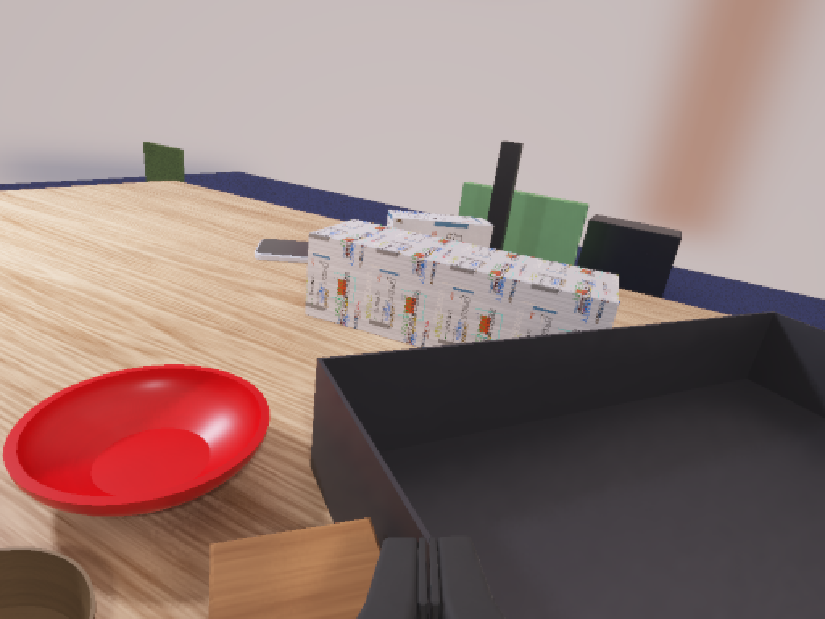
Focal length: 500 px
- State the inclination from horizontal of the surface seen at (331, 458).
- 90°
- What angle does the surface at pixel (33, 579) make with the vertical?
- 9°
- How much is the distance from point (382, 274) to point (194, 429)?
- 18.9 centimeters
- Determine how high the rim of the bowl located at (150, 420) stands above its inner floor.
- 2.3 centimeters
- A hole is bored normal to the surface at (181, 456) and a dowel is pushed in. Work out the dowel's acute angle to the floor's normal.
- 0°
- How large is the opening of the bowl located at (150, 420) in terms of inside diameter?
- 10.2 centimeters
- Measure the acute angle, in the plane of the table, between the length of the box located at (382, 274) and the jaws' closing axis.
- 21°
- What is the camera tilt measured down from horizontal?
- 21°
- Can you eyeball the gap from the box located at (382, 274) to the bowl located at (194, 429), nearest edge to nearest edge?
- 15.3 centimeters
